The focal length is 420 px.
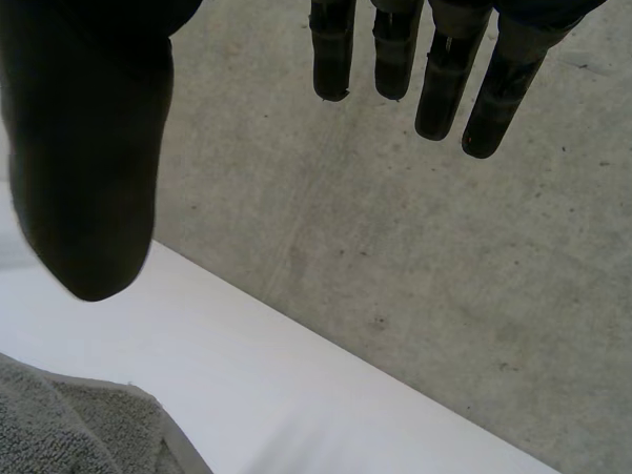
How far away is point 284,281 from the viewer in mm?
767

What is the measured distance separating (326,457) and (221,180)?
537 millimetres

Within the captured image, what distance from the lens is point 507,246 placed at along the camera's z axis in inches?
25.37

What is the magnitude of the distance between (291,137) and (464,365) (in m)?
0.489

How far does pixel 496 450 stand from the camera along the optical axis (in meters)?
0.608

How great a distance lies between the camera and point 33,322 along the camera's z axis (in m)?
0.445

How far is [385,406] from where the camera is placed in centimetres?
59.5

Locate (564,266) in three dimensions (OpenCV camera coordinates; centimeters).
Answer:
(37.4, 4.4, 62.0)

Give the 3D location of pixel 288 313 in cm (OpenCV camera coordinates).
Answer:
(-5.0, 14.2, 76.7)

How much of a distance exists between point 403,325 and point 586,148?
388 mm

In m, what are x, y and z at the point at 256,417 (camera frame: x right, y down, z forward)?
(-0.065, 0.196, 0.449)

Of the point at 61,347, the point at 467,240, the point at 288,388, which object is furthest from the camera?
the point at 467,240

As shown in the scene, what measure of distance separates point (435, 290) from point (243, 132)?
1.478ft

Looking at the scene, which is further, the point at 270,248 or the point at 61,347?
the point at 270,248

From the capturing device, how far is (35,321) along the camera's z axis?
1.472 ft

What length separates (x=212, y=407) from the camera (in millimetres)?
433

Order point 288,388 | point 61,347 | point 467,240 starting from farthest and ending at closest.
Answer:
point 467,240 → point 288,388 → point 61,347

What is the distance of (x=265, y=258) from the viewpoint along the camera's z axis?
0.777 m

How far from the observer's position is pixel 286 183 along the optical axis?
75.8cm

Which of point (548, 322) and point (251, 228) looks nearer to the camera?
point (548, 322)

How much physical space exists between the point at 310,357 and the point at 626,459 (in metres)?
0.486

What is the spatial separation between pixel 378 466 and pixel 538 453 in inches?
13.67
